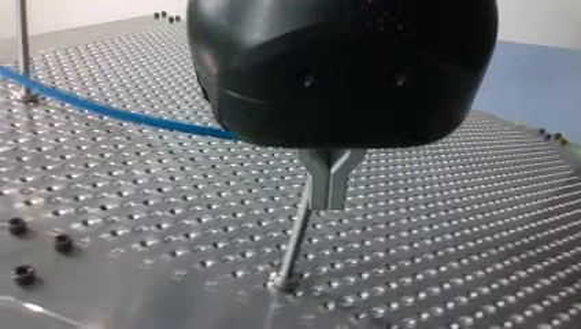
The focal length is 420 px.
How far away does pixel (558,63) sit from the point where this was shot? 1.108m or so.
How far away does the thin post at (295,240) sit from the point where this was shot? 0.248m or so.
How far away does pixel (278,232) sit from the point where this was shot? 0.308m or so.
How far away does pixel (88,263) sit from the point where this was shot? 0.237m or so.
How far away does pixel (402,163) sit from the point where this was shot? 0.487m or so.
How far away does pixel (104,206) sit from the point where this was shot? 0.286m or so.
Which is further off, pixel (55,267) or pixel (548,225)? Pixel (548,225) is further away.
